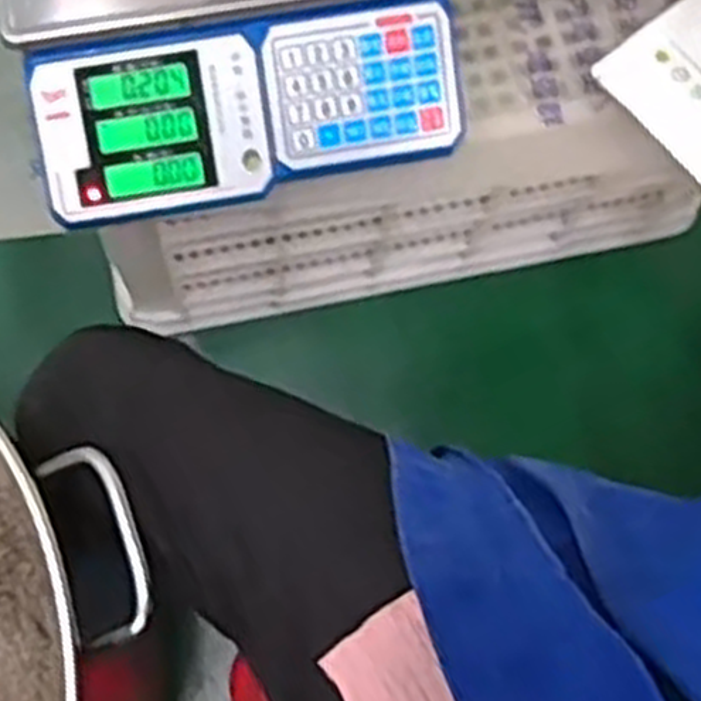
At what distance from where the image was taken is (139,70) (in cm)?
72.2

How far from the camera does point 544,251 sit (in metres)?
1.158

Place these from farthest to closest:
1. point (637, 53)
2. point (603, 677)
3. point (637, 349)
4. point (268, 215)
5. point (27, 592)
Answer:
point (637, 349) → point (268, 215) → point (637, 53) → point (27, 592) → point (603, 677)

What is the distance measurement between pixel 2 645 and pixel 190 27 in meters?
0.390

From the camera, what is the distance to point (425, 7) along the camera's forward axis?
0.737m

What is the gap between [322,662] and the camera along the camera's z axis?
57.4 centimetres

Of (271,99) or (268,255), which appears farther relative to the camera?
(268,255)

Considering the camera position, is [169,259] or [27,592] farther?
[169,259]

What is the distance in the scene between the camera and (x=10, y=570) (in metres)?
0.591

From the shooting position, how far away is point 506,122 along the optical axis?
836 millimetres

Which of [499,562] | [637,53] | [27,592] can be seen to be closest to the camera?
[499,562]

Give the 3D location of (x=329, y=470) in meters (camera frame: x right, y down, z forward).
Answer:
(-0.012, 0.064, 0.610)

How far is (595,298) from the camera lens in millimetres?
1241

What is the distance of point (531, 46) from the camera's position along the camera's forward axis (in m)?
0.845

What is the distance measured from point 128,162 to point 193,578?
28.7cm

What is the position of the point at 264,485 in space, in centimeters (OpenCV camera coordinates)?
(-4.7, 7.2, 60.7)

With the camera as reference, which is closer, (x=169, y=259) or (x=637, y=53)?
(x=637, y=53)

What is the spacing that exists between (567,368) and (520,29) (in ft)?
1.665

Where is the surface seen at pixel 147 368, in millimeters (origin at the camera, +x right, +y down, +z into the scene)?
(-121, 11, 664)

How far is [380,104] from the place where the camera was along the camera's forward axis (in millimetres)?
753

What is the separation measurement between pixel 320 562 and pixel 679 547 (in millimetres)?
176

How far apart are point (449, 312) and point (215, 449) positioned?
64.8 centimetres

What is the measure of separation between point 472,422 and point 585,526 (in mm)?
695
